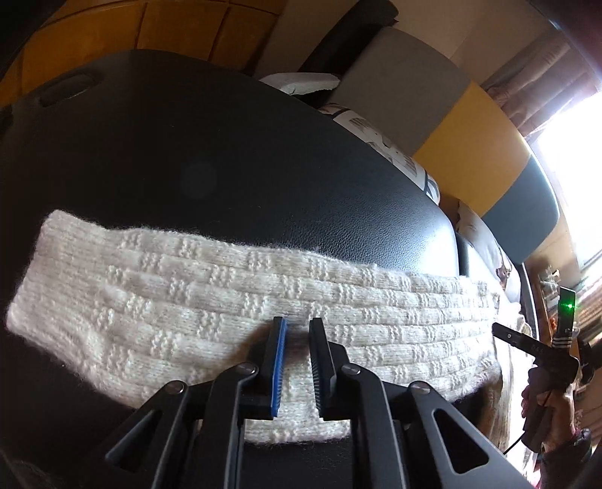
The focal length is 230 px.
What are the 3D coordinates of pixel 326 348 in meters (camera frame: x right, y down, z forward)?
(0.013, 0.037, 0.096)

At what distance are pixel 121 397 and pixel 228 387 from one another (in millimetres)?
86

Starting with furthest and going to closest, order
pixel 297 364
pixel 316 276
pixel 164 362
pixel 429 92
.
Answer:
1. pixel 429 92
2. pixel 316 276
3. pixel 297 364
4. pixel 164 362

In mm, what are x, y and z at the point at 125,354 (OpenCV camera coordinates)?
(-95, 51, 96)

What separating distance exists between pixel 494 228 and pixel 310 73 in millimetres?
940

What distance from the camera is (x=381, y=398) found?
0.203ft

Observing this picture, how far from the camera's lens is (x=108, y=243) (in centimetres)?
11.4

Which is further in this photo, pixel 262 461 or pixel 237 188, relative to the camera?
pixel 237 188

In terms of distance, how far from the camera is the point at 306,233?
19.5 cm

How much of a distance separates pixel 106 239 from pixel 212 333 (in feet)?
0.313

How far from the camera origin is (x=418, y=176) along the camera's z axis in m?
0.609

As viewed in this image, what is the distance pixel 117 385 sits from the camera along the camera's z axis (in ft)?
0.288

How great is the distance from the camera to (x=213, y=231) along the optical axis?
6.28 inches

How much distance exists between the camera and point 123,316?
0.102m

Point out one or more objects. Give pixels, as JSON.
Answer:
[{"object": "bright window", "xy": [575, 151]}, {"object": "black leather seat", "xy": [263, 169]}]

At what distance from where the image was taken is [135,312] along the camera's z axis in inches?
4.19

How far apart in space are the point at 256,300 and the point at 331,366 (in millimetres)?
71
